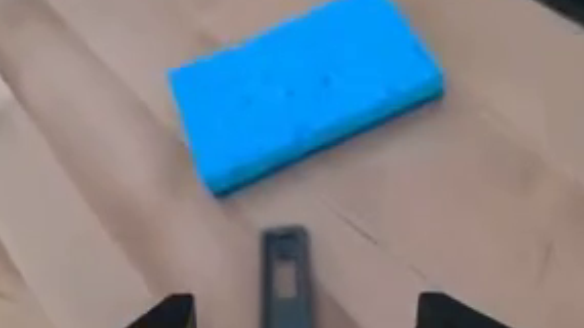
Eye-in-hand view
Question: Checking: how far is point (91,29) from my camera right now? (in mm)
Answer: 349 mm

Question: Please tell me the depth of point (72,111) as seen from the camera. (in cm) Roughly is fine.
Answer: 32 cm

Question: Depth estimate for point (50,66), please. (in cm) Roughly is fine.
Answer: 34 cm

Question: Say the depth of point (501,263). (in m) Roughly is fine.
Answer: 0.24 m

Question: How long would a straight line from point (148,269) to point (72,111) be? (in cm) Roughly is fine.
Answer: 10 cm

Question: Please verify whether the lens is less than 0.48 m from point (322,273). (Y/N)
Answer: Y

